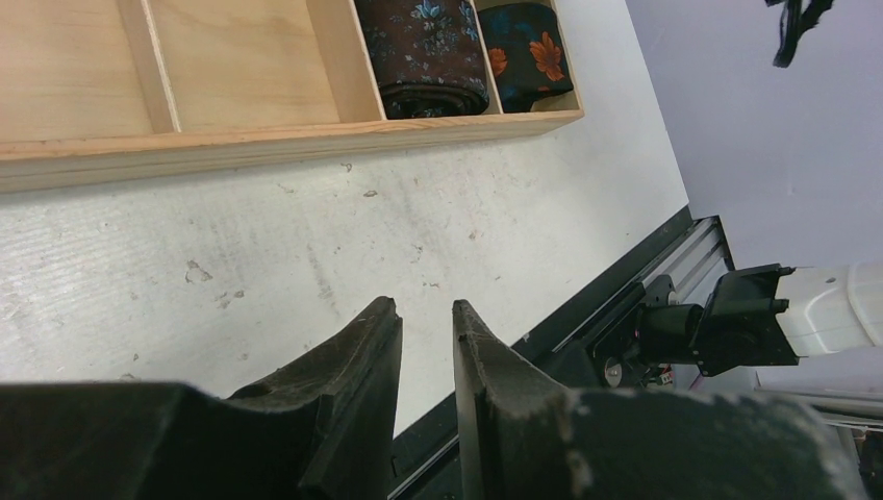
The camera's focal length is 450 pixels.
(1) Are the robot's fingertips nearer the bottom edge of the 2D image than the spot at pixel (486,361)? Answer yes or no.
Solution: no
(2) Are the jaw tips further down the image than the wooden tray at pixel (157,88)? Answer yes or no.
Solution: yes
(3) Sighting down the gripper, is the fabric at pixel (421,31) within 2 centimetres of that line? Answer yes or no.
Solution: yes
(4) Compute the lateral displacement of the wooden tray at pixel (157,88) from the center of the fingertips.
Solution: 12.7 centimetres to the left
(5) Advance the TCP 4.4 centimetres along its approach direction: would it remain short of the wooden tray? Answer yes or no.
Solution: yes
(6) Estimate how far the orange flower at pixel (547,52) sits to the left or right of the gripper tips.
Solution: 8.9 centimetres to the right
